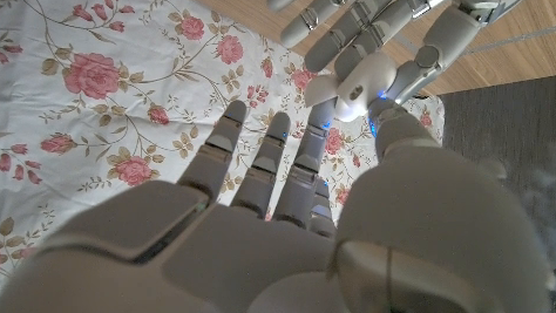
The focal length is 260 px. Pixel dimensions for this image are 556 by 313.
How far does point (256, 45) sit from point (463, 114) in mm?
1548

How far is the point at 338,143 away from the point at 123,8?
23.81 inches

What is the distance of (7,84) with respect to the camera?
492 mm

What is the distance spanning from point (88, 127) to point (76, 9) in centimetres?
19.6

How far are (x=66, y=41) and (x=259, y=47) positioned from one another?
0.377 meters

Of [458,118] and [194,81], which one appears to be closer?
[194,81]

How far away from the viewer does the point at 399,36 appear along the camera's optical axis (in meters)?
0.572

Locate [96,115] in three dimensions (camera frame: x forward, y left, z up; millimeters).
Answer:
(553, 343, 73)

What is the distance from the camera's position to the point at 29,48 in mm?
502

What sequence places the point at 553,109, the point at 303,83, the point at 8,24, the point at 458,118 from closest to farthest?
the point at 8,24 → the point at 303,83 → the point at 553,109 → the point at 458,118

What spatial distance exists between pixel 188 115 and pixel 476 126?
1.739 meters

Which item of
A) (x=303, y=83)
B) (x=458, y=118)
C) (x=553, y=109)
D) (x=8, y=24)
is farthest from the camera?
(x=458, y=118)

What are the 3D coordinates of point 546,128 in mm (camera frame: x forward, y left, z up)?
(1267, -1484, 145)

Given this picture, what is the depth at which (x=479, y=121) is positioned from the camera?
152.3cm

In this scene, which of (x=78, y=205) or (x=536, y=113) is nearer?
(x=78, y=205)

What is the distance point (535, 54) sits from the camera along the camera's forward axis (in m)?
0.492

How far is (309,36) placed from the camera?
2.116ft

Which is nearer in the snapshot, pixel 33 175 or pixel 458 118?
pixel 33 175

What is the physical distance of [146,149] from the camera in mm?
585

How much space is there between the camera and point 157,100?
0.596m

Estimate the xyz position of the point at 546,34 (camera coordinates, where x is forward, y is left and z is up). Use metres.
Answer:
(0.435, -0.506, 0.214)

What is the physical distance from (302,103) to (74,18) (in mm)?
500

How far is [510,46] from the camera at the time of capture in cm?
49.1
